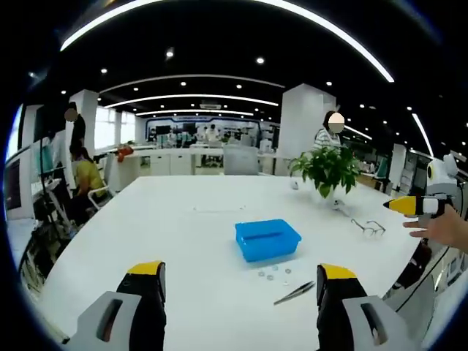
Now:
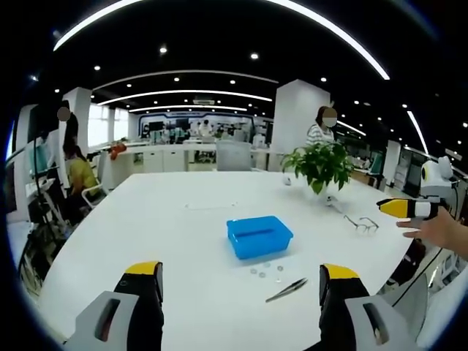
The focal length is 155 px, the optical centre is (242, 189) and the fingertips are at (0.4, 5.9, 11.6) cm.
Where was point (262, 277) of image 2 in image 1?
[270, 280]
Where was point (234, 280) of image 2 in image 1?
[242, 282]
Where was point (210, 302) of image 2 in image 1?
[218, 304]
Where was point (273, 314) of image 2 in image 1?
[280, 316]
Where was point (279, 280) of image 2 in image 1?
[287, 283]
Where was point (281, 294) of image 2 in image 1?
[289, 296]
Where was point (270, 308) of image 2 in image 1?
[277, 310]
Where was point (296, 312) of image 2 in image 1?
[303, 314]
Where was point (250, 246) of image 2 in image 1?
[258, 248]
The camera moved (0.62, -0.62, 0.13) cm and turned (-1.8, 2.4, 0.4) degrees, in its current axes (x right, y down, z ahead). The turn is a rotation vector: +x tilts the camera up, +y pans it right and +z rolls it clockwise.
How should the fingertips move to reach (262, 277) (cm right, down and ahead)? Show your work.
Same point in image 1: (270, 280)
Lens distortion: too large to triangulate
Depth ≈ 32.4 cm
Right of the camera ≈ 4.7 cm
Down from the camera ≈ 21.0 cm
From the fingertips = (right, down, depth) - fingertips = (4.7, 21.0, 32.4) - (0.4, 5.9, 11.6) = (4.3, 15.1, 20.8) cm
Between the fingers? no
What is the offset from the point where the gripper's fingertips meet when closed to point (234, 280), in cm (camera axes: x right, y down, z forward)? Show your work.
Same point in image 1: (242, 282)
Lens distortion: too large to triangulate
Depth ≈ 31.2 cm
Right of the camera ≈ -1.9 cm
Down from the camera ≈ 21.0 cm
From the fingertips = (right, down, depth) - fingertips = (-1.9, 21.0, 31.2) - (0.4, 5.9, 11.6) = (-2.3, 15.1, 19.6) cm
Between the fingers? no
